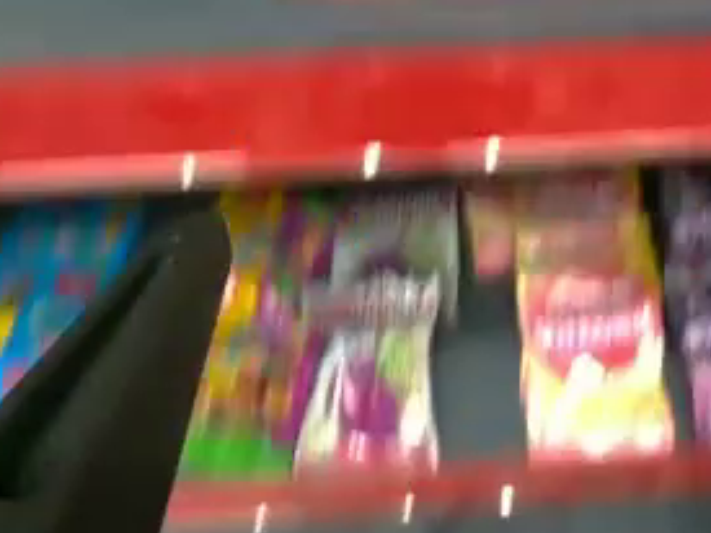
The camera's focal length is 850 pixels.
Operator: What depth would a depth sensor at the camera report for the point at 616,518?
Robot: 964mm
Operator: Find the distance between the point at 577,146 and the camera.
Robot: 287mm
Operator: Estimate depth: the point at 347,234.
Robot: 722mm
